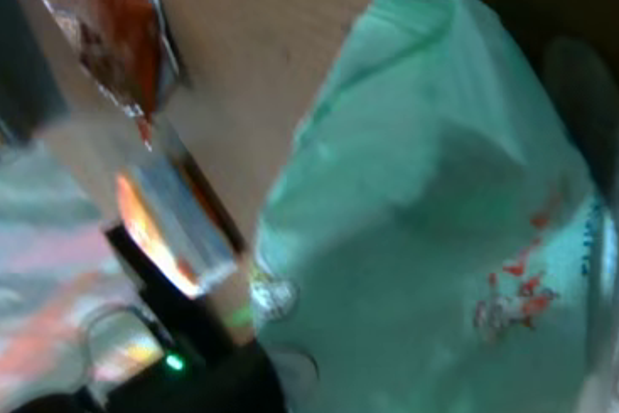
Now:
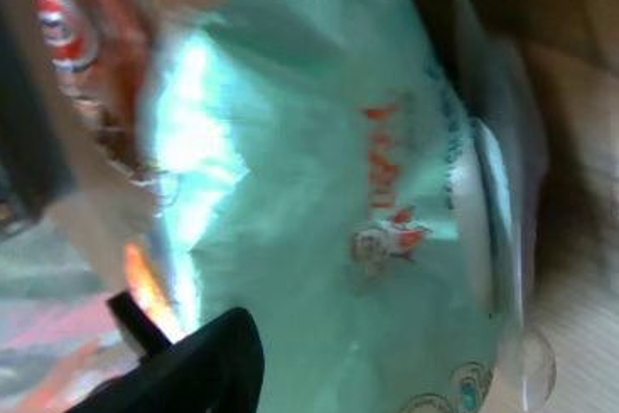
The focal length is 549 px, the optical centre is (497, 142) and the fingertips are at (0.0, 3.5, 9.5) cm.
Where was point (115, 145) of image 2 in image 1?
[99, 67]
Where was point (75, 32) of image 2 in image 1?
out of view
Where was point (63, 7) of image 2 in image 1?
out of view
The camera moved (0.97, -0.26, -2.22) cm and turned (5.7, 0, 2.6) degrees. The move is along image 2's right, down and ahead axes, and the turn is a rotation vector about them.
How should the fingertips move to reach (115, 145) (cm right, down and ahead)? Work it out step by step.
Match in image 1: (99, 67)
Lens distortion: small
Corrected for the turn = (99, 67) rotated by (-5.7, 0, -2.6) degrees = (100, 140)
Shift in x = 100 - 115 = -15 px
Pixels from centre = 100 - 497 = -397 px
Depth = (focal length * move right - pixels from centre * move ahead) / shift = (549 * 0.97 - (-397) * (-2.22)) / (-15) = (532.53 - 881.34) / (-15) = -348.81 / (-15) = 23.3 cm
Right of the camera ≈ -16.4 cm
Down from the camera ≈ 0.1 cm
Offset = (right, down, depth) - fingertips = (-16.4, 0.1, 23.3) - (0.0, 3.5, 9.5) = (-16.4, -3.4, 13.8) cm
Between the fingers? no
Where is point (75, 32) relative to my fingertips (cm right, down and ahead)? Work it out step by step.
Match in image 1: out of view, so can't triangulate
Estimated depth ≈ 21.1 cm
Right of the camera ≈ -16.5 cm
Down from the camera ≈ -4.3 cm
Offset = (right, down, depth) - fingertips = (-16.5, -4.3, 21.1) - (0.0, 3.5, 9.5) = (-16.5, -7.8, 11.6) cm
Between the fingers? no
